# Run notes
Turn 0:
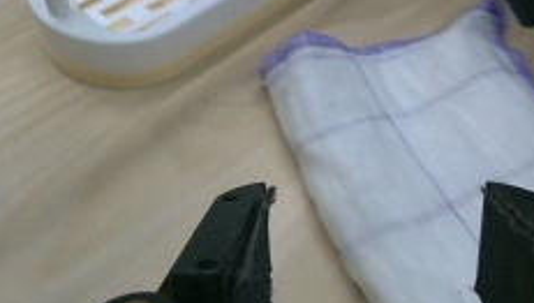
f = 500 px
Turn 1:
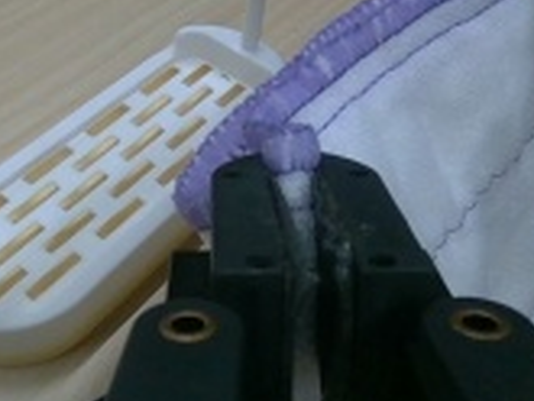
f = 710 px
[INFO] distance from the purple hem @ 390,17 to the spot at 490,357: 3 inches
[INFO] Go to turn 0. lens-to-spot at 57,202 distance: 7 inches
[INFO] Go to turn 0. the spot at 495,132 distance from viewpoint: 8 inches
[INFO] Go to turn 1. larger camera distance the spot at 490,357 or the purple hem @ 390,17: the purple hem @ 390,17
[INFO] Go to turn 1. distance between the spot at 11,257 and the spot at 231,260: 7 inches
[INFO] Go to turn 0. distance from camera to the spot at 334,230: 7 inches
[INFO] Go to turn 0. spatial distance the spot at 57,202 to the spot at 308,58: 5 inches
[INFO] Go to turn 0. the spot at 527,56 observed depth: 10 inches
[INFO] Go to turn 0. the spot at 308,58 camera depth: 9 inches
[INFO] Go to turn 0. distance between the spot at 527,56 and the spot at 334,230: 6 inches
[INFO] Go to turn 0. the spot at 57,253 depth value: 7 inches
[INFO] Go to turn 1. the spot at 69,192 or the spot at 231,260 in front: the spot at 231,260
